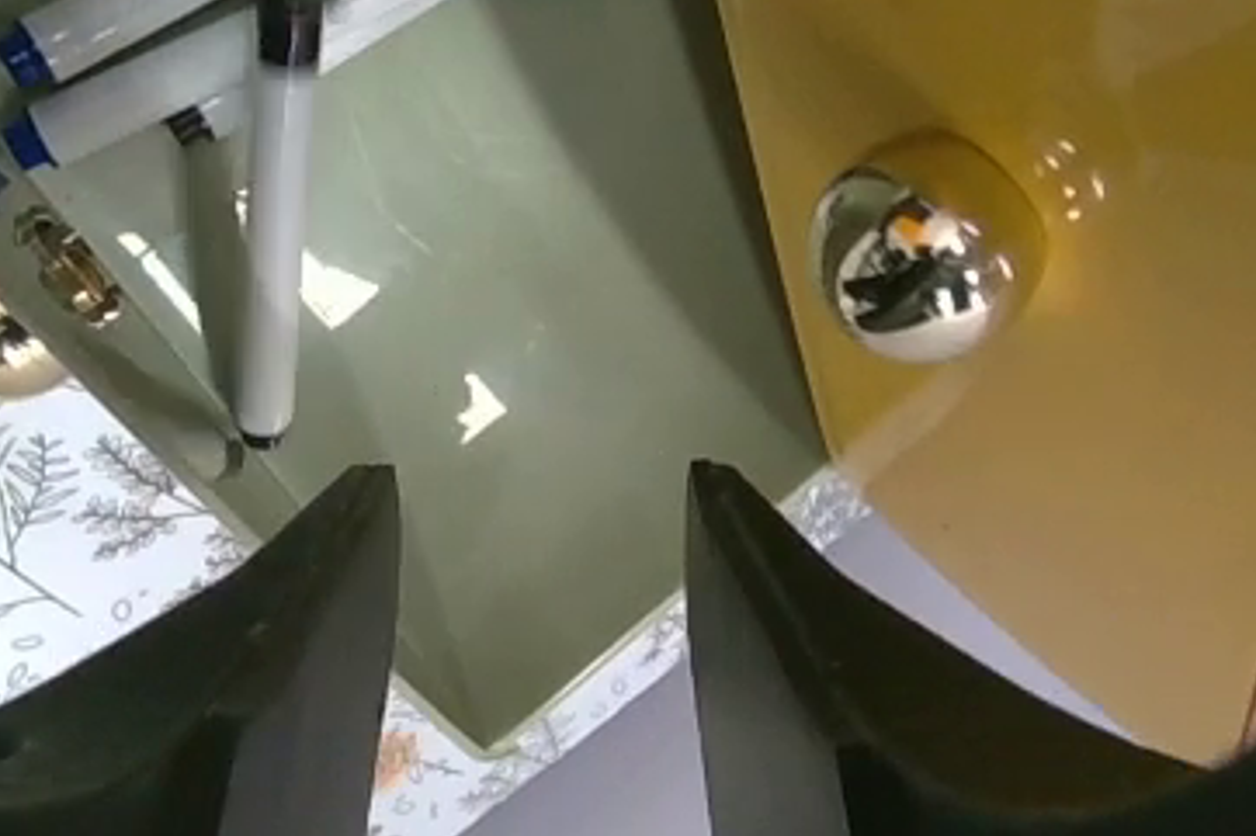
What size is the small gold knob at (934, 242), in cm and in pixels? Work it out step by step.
Real size ≈ 2.1 cm
Endpoints: (837, 312), (1015, 185)
Apparent size = √((1015 − 837)² + (312 − 185)²) = 219 px
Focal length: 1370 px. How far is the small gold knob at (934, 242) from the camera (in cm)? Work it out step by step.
Depth = focal length × real size ÷ apparent size = 1370 × 2.1 ÷ 219 = 13.1 cm
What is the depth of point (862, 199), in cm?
13.5
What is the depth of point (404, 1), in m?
0.21
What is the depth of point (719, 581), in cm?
12.2
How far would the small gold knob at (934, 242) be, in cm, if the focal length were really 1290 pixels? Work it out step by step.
Depth = focal length × real size ÷ apparent size = 1290 × 2.1 ÷ 219 = 12.4 cm
